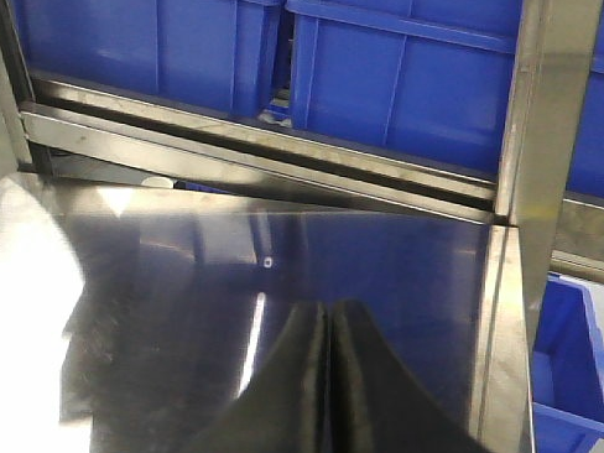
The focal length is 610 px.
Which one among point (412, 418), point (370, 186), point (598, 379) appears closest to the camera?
point (412, 418)

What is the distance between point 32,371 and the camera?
0.487 metres

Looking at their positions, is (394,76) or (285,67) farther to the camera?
(285,67)

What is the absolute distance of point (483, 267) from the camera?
57.7cm

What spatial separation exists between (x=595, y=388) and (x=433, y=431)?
109.9 centimetres

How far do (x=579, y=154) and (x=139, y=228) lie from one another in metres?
0.490

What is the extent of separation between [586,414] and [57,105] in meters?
0.949

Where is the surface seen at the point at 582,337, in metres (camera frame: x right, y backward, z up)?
(0.527, -1.150, -0.208)

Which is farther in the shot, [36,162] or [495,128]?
[36,162]

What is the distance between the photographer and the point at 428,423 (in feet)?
0.251

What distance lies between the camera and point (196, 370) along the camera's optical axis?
18.98 inches

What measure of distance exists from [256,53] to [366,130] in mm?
161

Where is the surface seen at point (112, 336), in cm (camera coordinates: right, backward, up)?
(-15.6, -52.0, -9.0)

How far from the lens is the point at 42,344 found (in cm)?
51.3

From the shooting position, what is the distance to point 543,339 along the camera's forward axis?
4.315 ft

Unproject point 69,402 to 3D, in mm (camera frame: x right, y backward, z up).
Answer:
(-167, -460, -127)

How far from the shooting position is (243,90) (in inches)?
29.79

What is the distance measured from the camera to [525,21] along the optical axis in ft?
1.722

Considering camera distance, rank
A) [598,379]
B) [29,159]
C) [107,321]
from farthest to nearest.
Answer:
[598,379], [29,159], [107,321]

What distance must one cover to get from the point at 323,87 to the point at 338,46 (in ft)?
0.181

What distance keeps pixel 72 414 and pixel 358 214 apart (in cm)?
34.4

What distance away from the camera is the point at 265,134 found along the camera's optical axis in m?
0.722

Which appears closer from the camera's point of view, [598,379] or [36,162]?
[36,162]
